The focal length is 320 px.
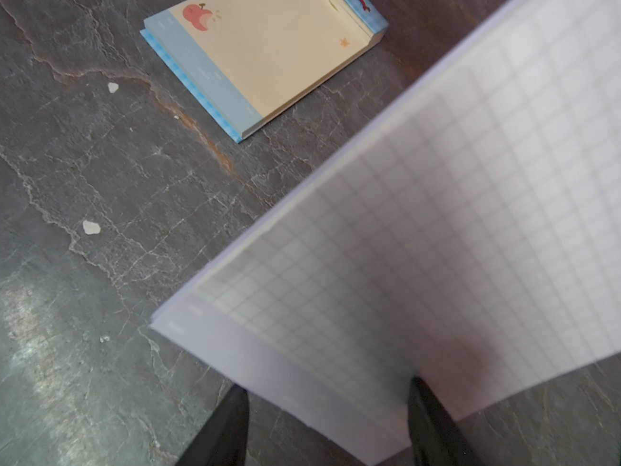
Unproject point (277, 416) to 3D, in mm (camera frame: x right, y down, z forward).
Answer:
(-17, 88, 170)

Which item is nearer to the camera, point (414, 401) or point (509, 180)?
point (509, 180)

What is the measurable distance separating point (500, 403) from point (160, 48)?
30.0cm

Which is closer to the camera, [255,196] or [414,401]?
[414,401]

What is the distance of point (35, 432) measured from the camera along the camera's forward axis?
14.6cm

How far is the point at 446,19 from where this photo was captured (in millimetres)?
282

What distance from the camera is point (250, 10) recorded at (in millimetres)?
216

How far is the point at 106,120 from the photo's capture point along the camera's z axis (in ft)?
0.60

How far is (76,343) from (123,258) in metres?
0.04

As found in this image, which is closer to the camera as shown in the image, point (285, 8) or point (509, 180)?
point (509, 180)

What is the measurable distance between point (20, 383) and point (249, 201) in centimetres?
12.9

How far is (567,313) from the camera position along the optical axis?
78 millimetres

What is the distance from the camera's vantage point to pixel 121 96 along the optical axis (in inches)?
7.47

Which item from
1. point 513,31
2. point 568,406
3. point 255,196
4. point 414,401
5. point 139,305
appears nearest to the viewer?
point 513,31

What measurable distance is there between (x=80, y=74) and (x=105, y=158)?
0.05 metres

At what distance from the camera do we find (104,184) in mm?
176

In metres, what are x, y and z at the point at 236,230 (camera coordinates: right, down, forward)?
(-0.042, -0.002, 0.187)

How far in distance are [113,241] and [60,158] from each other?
0.05 meters

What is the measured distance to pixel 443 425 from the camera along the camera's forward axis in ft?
0.25

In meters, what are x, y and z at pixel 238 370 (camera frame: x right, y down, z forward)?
(-0.020, 0.036, 0.093)

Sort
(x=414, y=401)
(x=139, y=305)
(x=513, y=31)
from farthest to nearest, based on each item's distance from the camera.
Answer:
(x=139, y=305)
(x=414, y=401)
(x=513, y=31)

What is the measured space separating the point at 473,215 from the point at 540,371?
57 millimetres

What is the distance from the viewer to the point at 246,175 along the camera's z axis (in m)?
0.20
